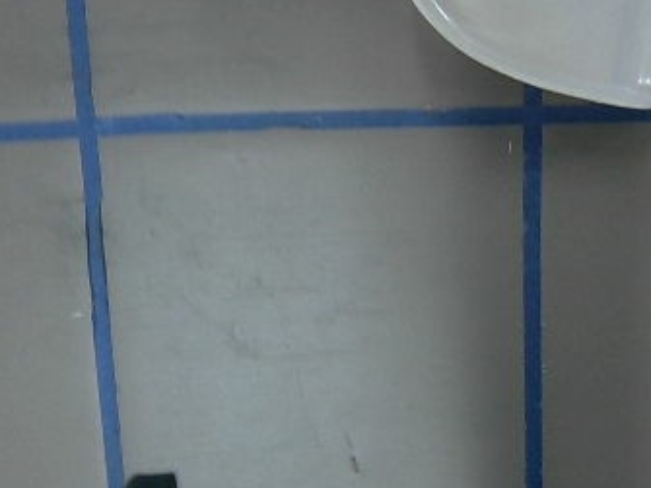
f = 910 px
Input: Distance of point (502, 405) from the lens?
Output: ~50.4 cm.
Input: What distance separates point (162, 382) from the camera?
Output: ~51.6 cm.
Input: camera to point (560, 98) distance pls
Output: ~47.7 cm.
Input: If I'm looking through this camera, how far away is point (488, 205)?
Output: ~48.8 cm.
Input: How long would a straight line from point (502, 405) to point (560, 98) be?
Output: ~17.2 cm.
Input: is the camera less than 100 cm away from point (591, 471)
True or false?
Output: True.
